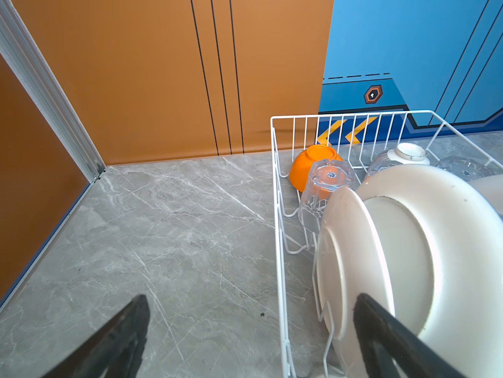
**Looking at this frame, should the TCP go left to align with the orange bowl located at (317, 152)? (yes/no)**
no

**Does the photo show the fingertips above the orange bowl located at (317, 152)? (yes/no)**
No.

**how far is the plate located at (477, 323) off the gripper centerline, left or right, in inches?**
Approximately 5.6 in to the right.

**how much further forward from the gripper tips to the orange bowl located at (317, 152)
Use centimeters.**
32.8 cm in the pointing direction.

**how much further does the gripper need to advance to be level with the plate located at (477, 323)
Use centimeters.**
1.9 cm from the fingertips.

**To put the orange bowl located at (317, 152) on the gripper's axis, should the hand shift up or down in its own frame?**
Go down.

